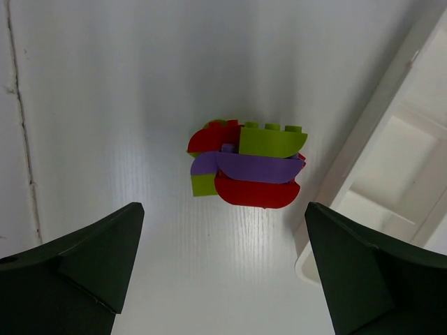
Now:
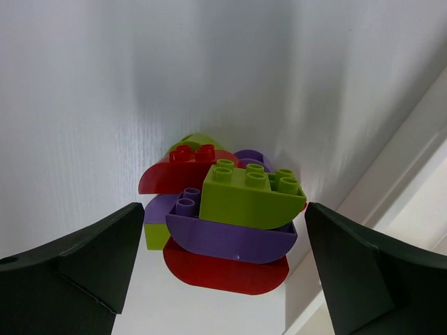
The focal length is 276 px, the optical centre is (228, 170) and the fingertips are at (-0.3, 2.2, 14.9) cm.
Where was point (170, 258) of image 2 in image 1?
[220, 186]
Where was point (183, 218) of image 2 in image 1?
[228, 154]
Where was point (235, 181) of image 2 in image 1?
[260, 127]
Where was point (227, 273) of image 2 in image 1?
[258, 193]
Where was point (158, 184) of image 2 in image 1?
[202, 143]
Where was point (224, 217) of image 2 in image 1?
[255, 151]
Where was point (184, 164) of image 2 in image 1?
[219, 128]
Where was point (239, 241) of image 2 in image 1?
[266, 167]
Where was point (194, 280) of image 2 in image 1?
[236, 201]
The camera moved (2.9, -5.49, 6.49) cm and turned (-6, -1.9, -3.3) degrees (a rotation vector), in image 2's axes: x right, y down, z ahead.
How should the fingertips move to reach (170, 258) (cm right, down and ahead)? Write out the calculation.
Match in image 1: (220, 186)
Lens distortion: small
Without the rotation = (220, 186) rotated by (6, 1.9, 3.3) degrees = (229, 157)
Shift in y = 157 - 258 = -101 px
Pixels from centre = 157 - 170 = -13 px
Depth = (focal length * move down - pixels from centre * move ahead) / shift = (276 * (-5.49) - (-13) * 6.49) / (-101) = (-1515.24 - (-84.37)) / (-101) = -1430.87 / (-101) = 14.2 cm
Right of the camera = (x - centre x) * depth / focal length = (170 - 228) * 14.2 / 276 = -3.0 cm
Down from the camera = (y - centre y) * depth / focal length = (258 - 170) * 14.2 / 276 = 4.5 cm
From the fingertips = (right, down, depth) - fingertips = (-3.0, 4.5, 14.2) - (-0.3, 2.2, 14.9) = (-2.7, 2.3, -0.7) cm
Would closing now pinch that exact spot? maybe
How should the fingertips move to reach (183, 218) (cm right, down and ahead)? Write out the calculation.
Match in image 1: (228, 154)
Lens distortion: small
Without the rotation = (228, 154) rotated by (6, 1.9, 3.3) degrees = (239, 125)
Shift in y = 125 - 218 = -93 px
Pixels from centre = 125 - 170 = -45 px
Depth = (focal length * move down - pixels from centre * move ahead) / shift = (276 * (-5.49) - (-45) * 6.49) / (-93) = (-1515.24 - (-292.05)) / (-93) = -1223.19 / (-93) = 13.2 cm
Right of the camera = (x - centre x) * depth / focal length = (183 - 228) * 13.2 / 276 = -2.2 cm
Down from the camera = (y - centre y) * depth / focal length = (218 - 170) * 13.2 / 276 = 2.3 cm
From the fingertips = (right, down, depth) - fingertips = (-2.2, 2.3, 13.2) - (-0.3, 2.2, 14.9) = (-1.9, 0.1, -1.7) cm
Would closing now pinch that exact spot? maybe
